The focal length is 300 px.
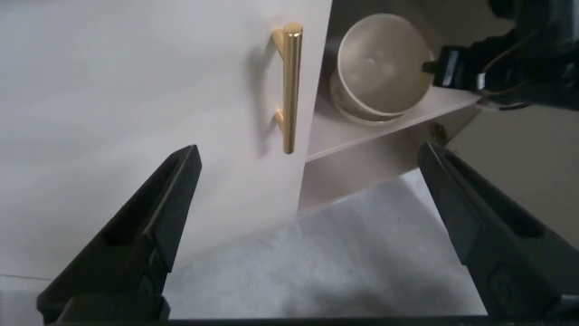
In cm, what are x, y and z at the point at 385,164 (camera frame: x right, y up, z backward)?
(24.0, 0.8, -73.3)

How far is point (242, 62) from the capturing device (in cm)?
21.5

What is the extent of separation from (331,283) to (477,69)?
601 mm

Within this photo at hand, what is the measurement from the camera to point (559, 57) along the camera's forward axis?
255 millimetres

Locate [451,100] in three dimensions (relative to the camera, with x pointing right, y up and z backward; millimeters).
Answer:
(282, 115, -508)

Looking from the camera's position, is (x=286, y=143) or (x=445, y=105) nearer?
(x=286, y=143)

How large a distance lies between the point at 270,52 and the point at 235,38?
3.4 centimetres

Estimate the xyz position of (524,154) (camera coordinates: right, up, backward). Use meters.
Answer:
(0.399, 0.022, -0.496)

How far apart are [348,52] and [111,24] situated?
39.9cm

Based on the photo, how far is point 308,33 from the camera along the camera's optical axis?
0.220 m

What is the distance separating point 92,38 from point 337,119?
14.59 inches

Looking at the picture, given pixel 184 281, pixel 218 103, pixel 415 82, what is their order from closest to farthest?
pixel 218 103 → pixel 415 82 → pixel 184 281

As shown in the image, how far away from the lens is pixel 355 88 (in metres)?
0.498

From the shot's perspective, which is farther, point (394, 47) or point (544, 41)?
point (394, 47)

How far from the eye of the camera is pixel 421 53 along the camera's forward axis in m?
0.445

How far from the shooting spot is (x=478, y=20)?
1.611ft

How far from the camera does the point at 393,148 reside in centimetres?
75.1

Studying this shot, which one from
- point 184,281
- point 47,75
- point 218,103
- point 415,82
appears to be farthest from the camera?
point 184,281

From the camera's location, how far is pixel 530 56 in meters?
0.271

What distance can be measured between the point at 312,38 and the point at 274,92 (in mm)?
58

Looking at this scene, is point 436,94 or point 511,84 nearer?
point 511,84

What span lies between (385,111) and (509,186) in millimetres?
295

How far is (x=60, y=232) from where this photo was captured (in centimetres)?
30.3
